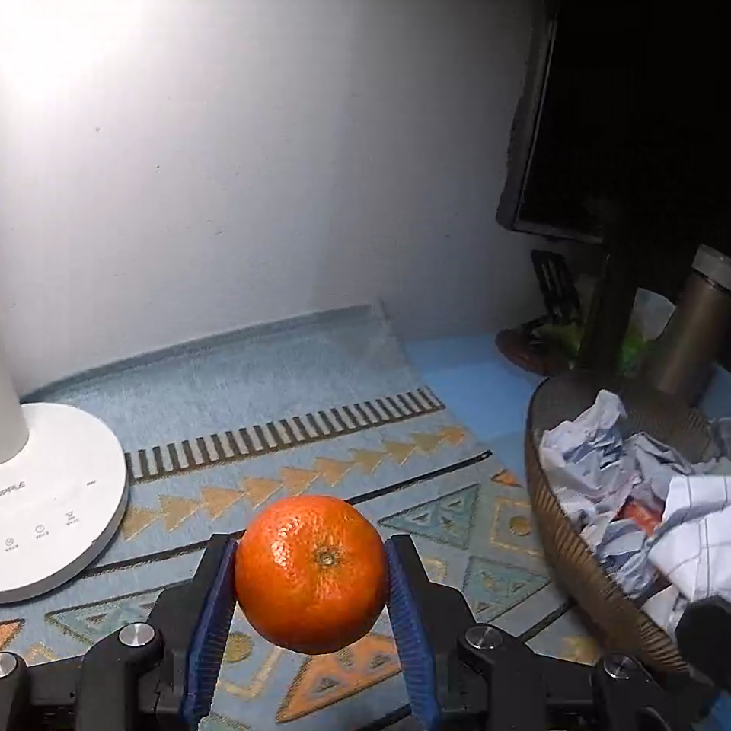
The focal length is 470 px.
the orange aperture needed	3.6 cm
distance from camera to the orange	10.3 cm
